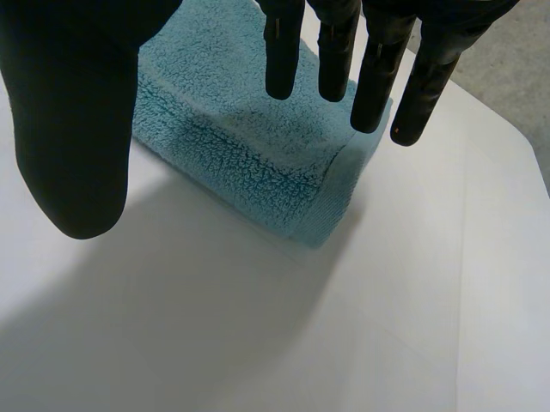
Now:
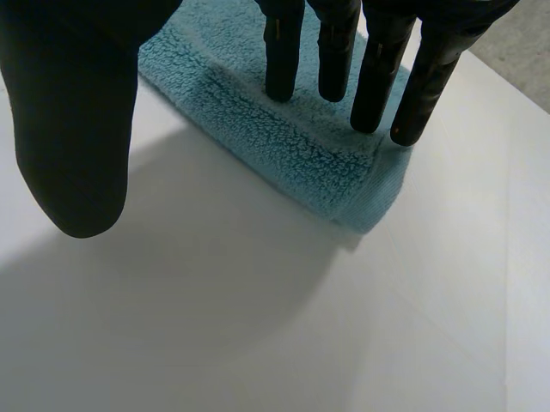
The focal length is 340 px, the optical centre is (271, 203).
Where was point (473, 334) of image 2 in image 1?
[429, 339]
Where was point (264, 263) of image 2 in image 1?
[216, 284]
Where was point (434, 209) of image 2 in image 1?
[390, 221]
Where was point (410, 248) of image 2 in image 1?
[365, 260]
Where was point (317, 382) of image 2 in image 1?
[270, 398]
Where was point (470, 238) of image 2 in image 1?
[426, 246]
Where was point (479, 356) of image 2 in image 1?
[434, 361]
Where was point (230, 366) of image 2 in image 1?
[182, 388]
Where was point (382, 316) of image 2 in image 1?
[337, 328]
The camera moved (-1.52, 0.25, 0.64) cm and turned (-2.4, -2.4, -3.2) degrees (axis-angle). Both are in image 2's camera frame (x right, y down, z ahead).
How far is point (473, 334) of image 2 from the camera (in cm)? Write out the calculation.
In image 1: (429, 339)
Lens distortion: small
Without the rotation = (429, 339) rotated by (2.4, 2.4, 3.2) degrees = (436, 334)
Shift in x = 436 − 473 = -37 px
Pixels from centre = 436 − 271 = 165 px
Depth = (focal length × move right − pixels from centre × move ahead) ÷ shift = (340 × (-1.52) − 165 × 0.64) ÷ (-37) = (-516.8 − 105.6) ÷ (-37) = -622.4 ÷ (-37) = 16.8 cm
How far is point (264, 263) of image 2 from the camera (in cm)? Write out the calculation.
In image 1: (216, 284)
Lens distortion: small
Without the rotation = (216, 284) rotated by (2.4, 2.4, 3.2) degrees = (227, 266)
Shift in x = 227 − 264 = -37 px
Pixels from centre = 227 − 271 = -44 px
Depth = (focal length × move right − pixels from centre × move ahead) ÷ shift = (340 × (-1.52) − (-44) × 0.64) ÷ (-37) = (-516.8 − (-28.16)) ÷ (-37) = -488.64 ÷ (-37) = 13.2 cm
